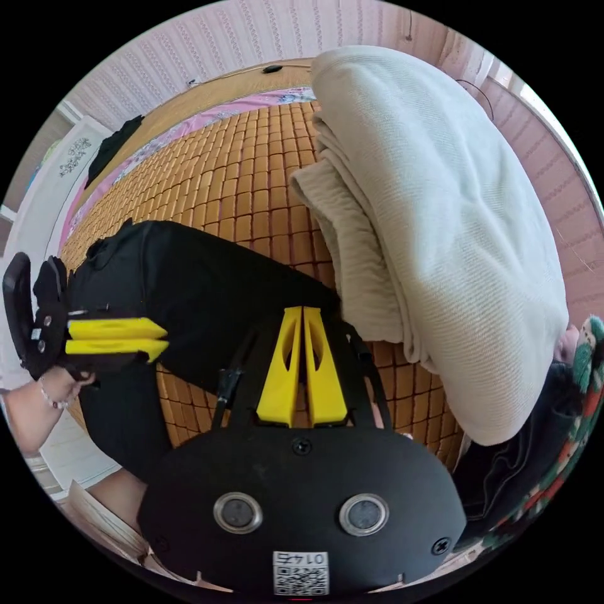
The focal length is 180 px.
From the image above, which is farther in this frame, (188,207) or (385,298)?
(188,207)

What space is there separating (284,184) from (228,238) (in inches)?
4.67

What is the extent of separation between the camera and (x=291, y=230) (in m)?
0.217

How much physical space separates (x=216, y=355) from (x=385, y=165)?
23.8cm

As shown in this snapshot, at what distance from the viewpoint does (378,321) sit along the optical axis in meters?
0.144

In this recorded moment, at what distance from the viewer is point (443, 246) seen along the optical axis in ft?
0.250

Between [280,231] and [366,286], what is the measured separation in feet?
0.466

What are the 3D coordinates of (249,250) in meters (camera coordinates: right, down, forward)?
(-0.061, -0.070, 0.203)

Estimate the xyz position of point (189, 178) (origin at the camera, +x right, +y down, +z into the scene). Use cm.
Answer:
(-22.3, -26.1, 25.5)

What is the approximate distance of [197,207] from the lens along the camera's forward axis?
24.0 cm

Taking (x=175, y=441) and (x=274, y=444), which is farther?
(x=175, y=441)

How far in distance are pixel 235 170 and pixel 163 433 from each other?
460 millimetres

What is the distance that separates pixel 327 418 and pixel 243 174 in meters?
0.340

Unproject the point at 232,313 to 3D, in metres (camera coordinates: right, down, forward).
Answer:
(-0.078, 0.006, 0.196)

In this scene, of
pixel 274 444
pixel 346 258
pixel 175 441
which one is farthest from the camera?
pixel 175 441

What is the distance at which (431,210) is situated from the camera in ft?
0.242

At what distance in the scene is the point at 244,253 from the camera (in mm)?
203

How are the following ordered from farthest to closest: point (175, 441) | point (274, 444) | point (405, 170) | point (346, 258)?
point (175, 441) > point (346, 258) > point (405, 170) > point (274, 444)

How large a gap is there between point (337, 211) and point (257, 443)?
0.150 metres

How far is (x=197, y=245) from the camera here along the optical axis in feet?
0.694

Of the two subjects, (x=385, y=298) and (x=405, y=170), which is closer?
(x=405, y=170)

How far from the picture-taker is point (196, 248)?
8.29 inches

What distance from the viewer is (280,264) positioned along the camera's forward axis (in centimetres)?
19.9
